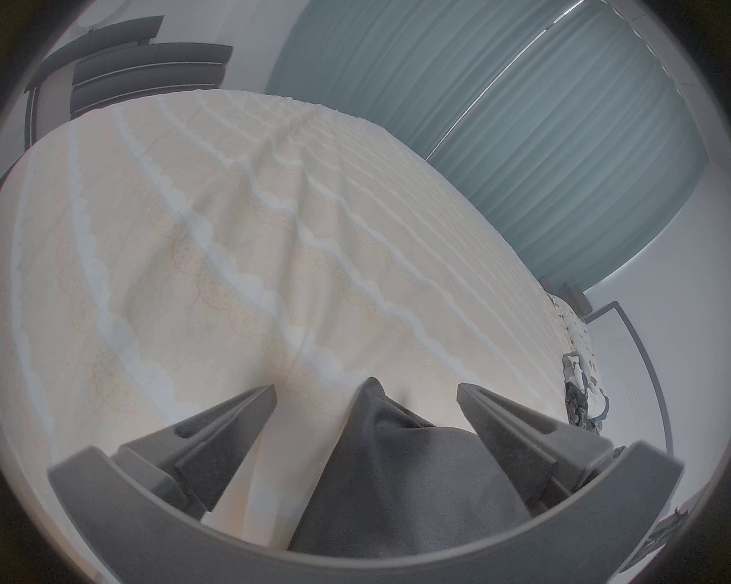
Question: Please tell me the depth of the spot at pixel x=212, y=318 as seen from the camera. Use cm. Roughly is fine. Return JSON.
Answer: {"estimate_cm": 9}

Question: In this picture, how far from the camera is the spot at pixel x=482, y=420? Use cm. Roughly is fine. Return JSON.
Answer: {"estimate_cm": 6}

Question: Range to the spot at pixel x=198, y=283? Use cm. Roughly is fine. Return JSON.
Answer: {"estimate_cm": 9}

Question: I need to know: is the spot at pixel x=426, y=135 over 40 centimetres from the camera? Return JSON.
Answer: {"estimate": true}

